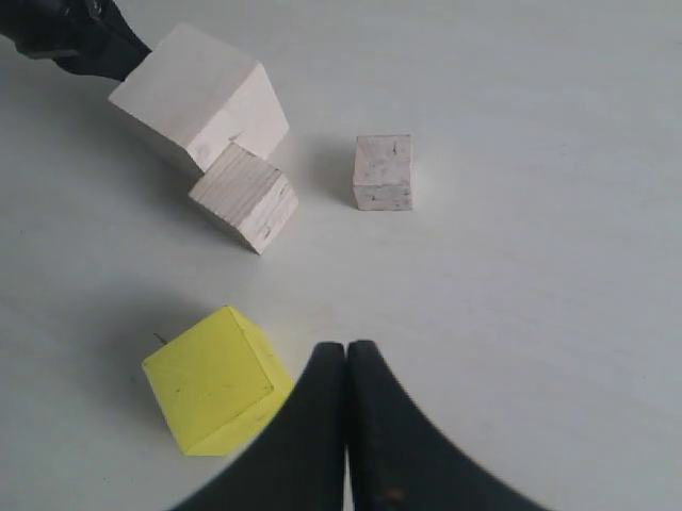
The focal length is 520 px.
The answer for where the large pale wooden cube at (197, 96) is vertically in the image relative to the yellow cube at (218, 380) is up.
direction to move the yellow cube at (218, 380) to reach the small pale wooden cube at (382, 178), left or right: right
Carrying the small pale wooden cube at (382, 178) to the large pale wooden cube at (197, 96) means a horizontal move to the left in the frame.
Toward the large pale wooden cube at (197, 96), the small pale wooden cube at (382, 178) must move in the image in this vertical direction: up.
